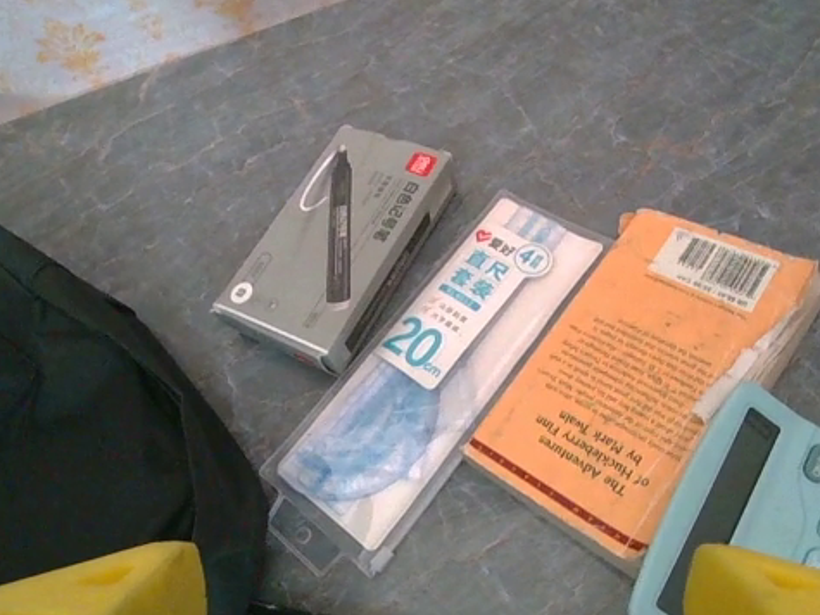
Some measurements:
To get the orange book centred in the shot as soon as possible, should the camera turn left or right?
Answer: right
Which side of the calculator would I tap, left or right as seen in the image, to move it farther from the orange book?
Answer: left
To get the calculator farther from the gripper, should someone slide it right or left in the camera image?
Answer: right
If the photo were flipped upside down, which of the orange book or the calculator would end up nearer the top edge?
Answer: the calculator
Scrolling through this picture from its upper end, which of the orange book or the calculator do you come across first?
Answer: the orange book
